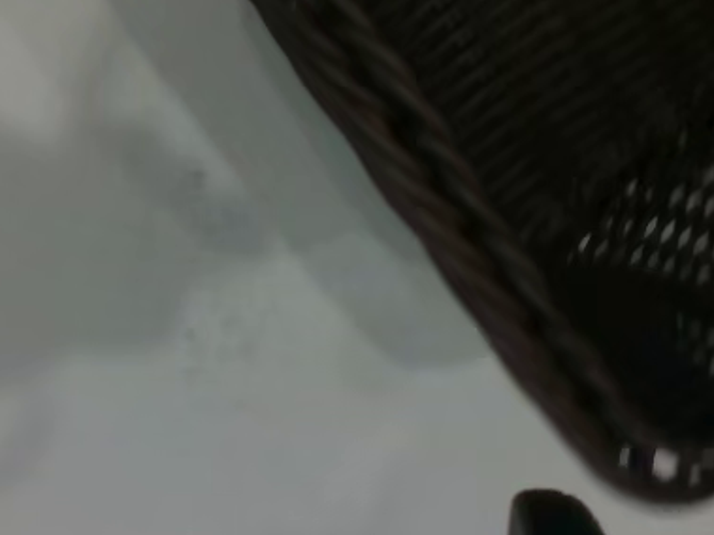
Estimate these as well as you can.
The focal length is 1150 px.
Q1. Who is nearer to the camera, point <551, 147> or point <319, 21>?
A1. Point <319, 21>.

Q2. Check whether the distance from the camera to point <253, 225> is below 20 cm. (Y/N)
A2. N.

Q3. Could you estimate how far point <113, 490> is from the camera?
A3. 31.1 cm.

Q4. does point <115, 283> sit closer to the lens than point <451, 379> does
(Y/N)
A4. Y.

